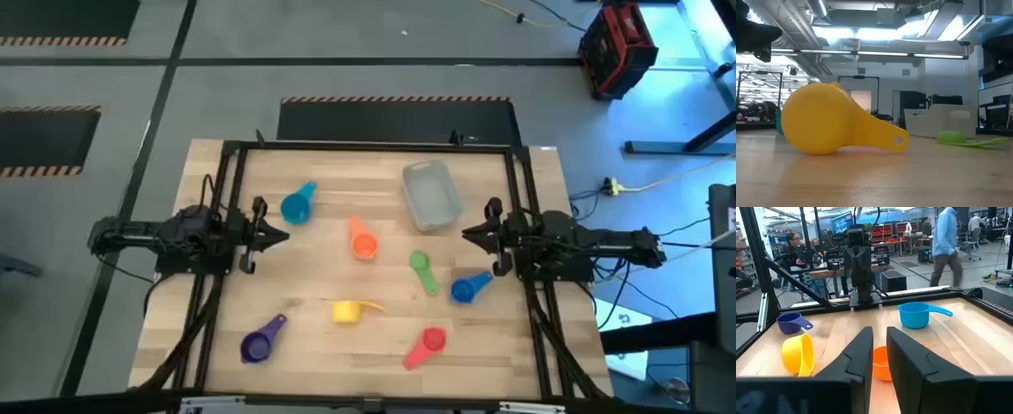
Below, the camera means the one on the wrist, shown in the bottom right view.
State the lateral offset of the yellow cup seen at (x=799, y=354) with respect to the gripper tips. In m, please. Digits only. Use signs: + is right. -0.139
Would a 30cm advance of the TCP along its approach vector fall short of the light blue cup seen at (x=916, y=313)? yes
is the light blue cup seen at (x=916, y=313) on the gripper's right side yes
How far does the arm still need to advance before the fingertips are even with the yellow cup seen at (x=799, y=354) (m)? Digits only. 0.236
